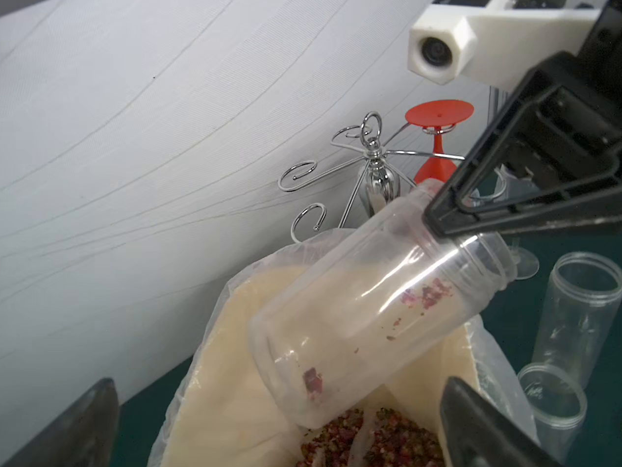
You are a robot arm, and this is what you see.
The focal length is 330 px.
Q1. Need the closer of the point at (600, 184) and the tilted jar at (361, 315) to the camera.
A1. point at (600, 184)

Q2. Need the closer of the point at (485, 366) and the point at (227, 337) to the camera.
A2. point at (485, 366)

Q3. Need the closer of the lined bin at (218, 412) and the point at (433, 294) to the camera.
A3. point at (433, 294)

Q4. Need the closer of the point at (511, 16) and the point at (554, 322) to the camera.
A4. point at (511, 16)

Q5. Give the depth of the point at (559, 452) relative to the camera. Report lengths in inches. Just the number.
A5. 15

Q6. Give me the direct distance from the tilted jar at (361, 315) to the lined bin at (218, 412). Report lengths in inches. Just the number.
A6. 7

